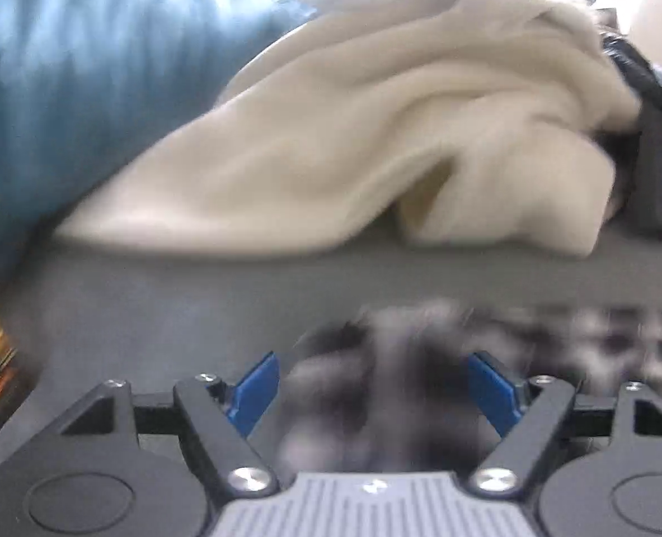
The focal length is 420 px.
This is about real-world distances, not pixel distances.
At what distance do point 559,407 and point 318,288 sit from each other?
202mm

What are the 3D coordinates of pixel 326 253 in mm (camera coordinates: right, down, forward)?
(-3, -10, 293)

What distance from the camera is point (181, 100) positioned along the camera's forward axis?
1.146 ft

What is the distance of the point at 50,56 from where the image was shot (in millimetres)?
221

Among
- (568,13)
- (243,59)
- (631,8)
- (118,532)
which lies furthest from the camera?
(631,8)

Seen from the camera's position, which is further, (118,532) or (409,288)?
(409,288)

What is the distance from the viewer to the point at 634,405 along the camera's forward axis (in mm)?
72

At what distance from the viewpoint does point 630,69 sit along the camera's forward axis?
0.914ft

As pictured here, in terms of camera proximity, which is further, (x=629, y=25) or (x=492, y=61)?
(x=629, y=25)

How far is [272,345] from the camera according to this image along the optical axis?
237 millimetres

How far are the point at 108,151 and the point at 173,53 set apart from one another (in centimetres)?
11.6

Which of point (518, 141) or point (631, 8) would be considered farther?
point (631, 8)

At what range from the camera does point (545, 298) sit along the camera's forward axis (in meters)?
0.27

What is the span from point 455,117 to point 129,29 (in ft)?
0.93

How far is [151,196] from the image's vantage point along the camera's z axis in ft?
1.02

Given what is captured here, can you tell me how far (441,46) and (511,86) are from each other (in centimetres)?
6.5

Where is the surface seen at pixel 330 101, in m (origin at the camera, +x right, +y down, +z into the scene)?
(-0.002, -0.141, 0.336)

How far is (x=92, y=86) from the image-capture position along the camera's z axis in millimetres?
260

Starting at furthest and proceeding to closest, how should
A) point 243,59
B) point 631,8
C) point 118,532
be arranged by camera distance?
point 631,8 → point 243,59 → point 118,532

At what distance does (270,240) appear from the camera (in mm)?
287

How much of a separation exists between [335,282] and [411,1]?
24.3 cm

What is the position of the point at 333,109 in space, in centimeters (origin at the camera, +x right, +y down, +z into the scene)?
(0.1, -13.2, 33.2)

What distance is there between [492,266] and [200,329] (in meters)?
0.20
